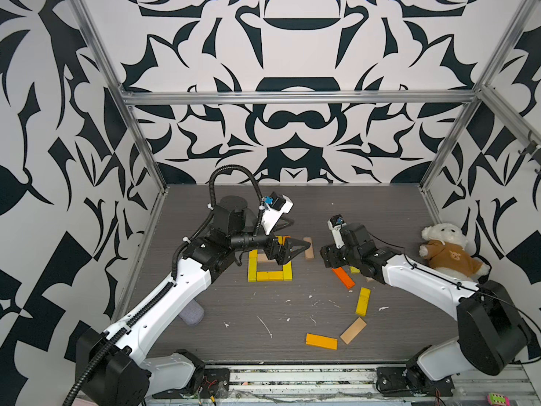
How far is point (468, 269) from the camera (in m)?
0.914
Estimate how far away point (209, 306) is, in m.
0.894
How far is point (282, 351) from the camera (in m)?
0.812
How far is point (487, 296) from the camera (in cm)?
48.8
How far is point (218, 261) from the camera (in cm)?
53.7
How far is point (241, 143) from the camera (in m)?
1.115
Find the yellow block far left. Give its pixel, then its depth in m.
(252, 271), 0.961 m
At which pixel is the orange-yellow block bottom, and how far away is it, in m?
(320, 341), 0.820 m
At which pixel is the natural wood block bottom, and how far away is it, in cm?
(354, 330), 83.9 cm
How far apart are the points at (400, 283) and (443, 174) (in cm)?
77.7
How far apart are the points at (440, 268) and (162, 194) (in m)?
1.142
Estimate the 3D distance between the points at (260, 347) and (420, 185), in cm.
98.4
